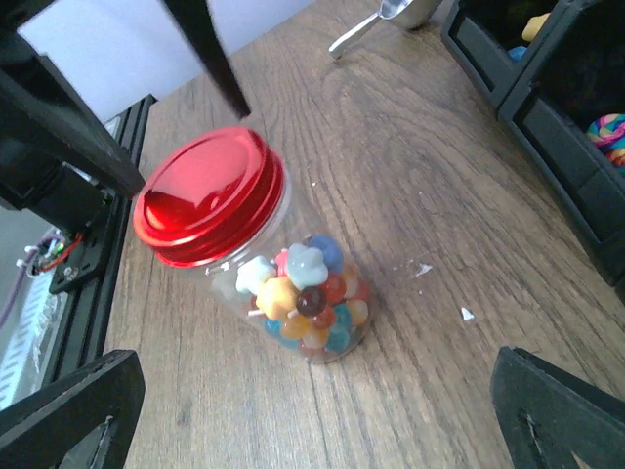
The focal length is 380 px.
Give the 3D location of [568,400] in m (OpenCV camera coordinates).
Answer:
(0.046, 0.030, 0.067)

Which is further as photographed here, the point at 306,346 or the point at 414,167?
the point at 414,167

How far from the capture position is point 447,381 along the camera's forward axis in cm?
18.4

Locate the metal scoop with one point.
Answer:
(390,14)

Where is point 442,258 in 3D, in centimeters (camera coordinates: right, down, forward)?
(7.8, 1.4, 22.4)

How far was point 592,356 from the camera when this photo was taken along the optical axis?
16.3cm

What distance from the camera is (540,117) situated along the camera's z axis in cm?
20.0

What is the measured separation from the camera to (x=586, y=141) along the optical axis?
175mm

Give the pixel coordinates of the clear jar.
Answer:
(227, 282)

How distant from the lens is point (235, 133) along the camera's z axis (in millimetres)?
159

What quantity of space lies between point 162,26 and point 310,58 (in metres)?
0.297

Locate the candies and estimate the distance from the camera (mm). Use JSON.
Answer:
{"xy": [302, 298], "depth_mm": 171}

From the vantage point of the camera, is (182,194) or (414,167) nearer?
(182,194)

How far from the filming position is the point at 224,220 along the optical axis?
0.132 metres

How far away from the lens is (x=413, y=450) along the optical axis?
17.3 centimetres

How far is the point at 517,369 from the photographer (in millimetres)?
84

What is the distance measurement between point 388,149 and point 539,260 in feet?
0.472

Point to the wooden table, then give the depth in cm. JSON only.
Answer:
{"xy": [421, 176], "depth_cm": 26.9}

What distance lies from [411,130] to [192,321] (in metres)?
0.225

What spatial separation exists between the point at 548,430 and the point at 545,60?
191mm

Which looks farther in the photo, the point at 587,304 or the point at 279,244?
the point at 587,304
